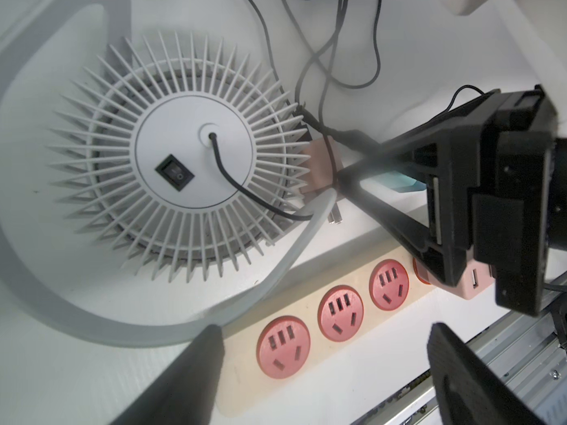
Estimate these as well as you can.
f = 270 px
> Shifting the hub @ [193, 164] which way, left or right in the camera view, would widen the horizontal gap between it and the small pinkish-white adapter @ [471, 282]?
Left
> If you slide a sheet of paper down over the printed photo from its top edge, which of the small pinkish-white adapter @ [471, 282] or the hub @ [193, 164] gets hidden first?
The hub
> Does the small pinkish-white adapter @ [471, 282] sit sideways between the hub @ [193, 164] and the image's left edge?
No
